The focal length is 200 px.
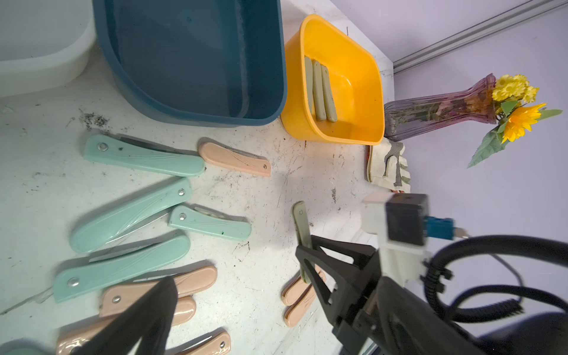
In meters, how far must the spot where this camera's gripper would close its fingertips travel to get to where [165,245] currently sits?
0.147

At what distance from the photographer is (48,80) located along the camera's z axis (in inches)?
5.15

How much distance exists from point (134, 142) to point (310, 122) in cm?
19.2

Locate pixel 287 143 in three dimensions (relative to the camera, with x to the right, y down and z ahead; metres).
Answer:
(0.013, -0.047, 0.317)

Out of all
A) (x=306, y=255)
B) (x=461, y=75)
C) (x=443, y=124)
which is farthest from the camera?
(x=461, y=75)

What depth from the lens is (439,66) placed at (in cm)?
59.6

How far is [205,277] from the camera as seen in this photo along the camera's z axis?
8.36 inches

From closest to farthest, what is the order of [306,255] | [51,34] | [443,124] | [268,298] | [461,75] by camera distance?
[51,34]
[306,255]
[268,298]
[443,124]
[461,75]

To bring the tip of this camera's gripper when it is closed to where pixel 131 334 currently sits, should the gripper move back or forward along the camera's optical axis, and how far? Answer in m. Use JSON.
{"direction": "back", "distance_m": 0.029}

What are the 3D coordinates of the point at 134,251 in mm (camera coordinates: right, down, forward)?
(-130, 64, 178)

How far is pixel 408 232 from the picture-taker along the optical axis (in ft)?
0.508

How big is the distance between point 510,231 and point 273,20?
0.705 metres

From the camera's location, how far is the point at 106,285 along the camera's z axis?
16.4 centimetres

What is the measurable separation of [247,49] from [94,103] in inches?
6.99

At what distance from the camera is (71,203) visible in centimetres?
15.8

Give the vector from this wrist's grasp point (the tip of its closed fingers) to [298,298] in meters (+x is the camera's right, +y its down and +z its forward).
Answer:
(0.030, 0.128, 0.213)

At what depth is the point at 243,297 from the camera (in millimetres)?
251

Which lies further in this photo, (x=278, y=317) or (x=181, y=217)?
(x=278, y=317)

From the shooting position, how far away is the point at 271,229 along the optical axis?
28.6 centimetres

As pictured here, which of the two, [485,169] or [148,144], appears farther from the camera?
[485,169]

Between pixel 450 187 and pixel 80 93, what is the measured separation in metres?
0.786

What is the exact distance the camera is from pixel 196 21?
0.228 m

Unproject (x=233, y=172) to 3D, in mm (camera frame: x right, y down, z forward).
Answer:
(-58, -3, 253)

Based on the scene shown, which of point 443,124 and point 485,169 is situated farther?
point 485,169

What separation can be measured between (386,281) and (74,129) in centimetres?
24.0

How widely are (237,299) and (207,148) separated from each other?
174mm

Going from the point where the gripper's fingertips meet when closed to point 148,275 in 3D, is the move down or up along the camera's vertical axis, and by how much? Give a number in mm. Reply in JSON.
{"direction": "down", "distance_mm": 37}
